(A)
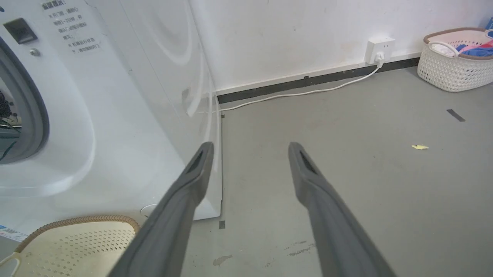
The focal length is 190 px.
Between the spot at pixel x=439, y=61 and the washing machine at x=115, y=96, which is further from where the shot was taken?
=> Looks like the spot at pixel x=439, y=61.
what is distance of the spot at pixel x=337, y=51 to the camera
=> Somewhere near 751 mm.
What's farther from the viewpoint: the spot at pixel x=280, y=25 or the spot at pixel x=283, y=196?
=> the spot at pixel x=280, y=25
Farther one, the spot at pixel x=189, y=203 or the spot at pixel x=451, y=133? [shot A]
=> The spot at pixel x=451, y=133 is further away.
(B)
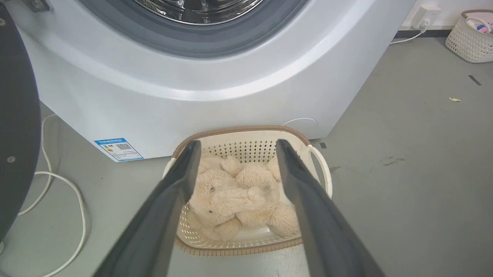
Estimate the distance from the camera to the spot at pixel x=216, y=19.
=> Depth: 337 mm.
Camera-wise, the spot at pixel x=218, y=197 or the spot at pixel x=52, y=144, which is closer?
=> The spot at pixel x=218, y=197 is closer.
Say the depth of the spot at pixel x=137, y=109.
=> I'd say 359 mm.
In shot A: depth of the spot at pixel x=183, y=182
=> It's about 79 mm away.
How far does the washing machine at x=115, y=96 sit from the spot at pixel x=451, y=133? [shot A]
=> I get 860 mm.
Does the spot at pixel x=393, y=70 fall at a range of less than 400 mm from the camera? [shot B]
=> no
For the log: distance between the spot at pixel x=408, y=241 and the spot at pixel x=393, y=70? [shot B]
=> 673 mm or so.
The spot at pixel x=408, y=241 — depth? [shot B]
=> 426 mm or so.
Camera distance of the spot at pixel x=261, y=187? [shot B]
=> The spot at pixel x=261, y=187 sits about 391 mm away.
